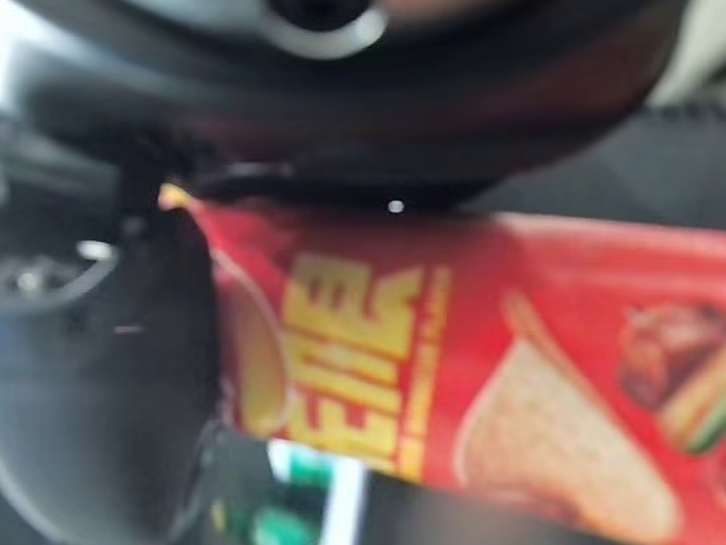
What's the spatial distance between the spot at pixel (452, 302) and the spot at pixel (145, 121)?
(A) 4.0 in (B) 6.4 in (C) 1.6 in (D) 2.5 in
(D) 2.5 in
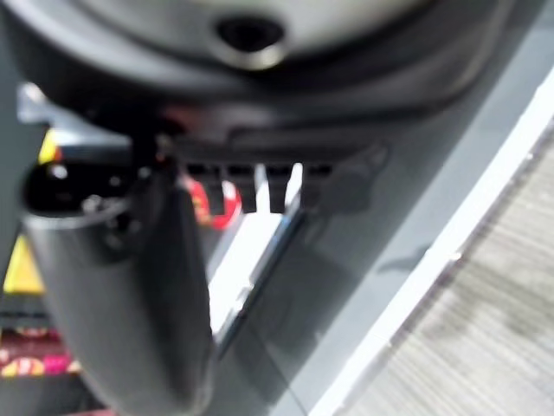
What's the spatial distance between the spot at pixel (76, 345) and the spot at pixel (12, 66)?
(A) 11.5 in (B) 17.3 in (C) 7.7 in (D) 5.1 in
(B) 17.3 in
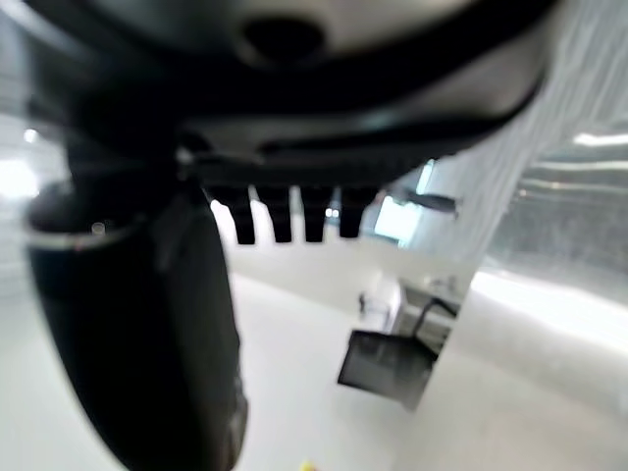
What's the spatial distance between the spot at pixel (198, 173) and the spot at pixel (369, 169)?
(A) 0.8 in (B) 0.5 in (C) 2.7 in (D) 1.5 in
(D) 1.5 in
